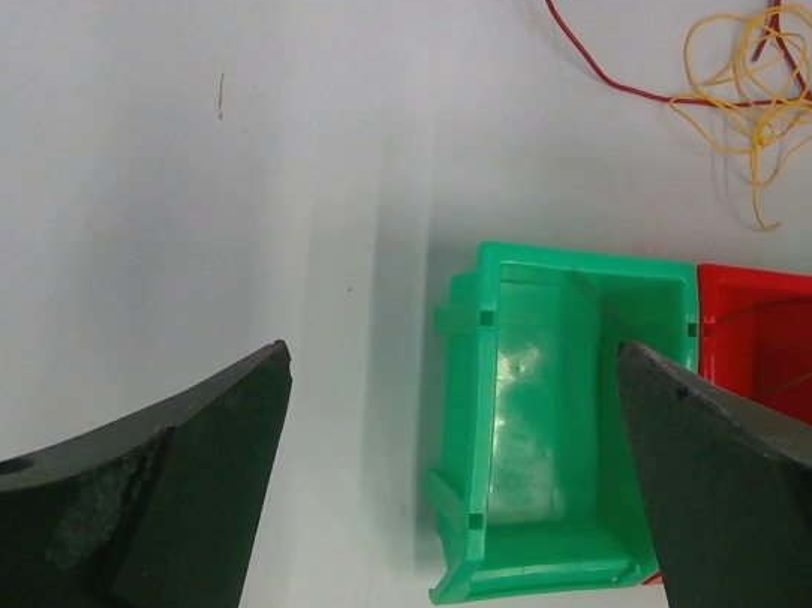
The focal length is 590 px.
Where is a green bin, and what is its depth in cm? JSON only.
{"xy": [534, 487], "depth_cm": 34.5}
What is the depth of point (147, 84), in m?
0.30
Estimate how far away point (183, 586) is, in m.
0.09
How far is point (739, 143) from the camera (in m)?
0.41
